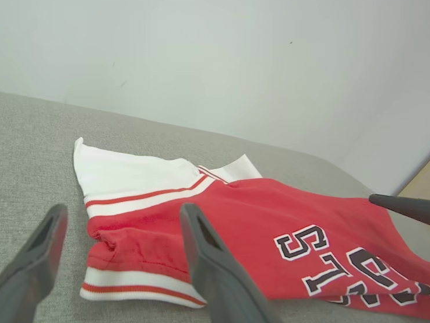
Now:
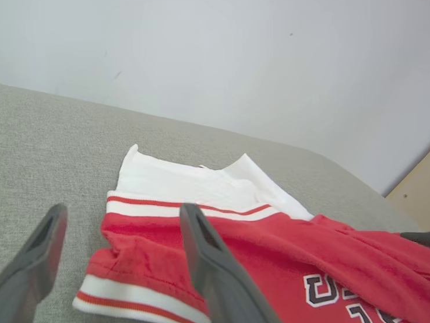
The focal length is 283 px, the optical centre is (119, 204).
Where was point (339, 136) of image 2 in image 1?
[343, 140]
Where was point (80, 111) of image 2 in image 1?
[88, 117]
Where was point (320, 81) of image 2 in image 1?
[321, 86]
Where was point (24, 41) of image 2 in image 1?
[36, 54]
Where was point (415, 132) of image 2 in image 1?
[420, 135]
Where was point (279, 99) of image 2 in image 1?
[281, 105]
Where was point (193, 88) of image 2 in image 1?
[196, 96]
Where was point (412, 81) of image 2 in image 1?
[414, 85]
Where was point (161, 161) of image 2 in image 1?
[162, 162]
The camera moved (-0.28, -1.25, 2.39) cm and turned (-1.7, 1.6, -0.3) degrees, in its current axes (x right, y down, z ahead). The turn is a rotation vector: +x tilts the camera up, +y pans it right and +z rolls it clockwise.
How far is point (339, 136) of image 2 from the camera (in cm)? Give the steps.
Same point in image 1: (343, 140)
Lens distortion: too large to triangulate
Depth by eye ≈ 84.5 cm
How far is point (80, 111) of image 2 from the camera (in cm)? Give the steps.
Same point in image 1: (88, 117)
Lens distortion: small
With the camera's turn undone = (88, 117) rotated by (1.7, -1.6, 0.3) degrees = (80, 107)
Disparity in y = 107 − 111 = -4 px, too small to triangulate
Depth by eye ≈ 35.3 cm
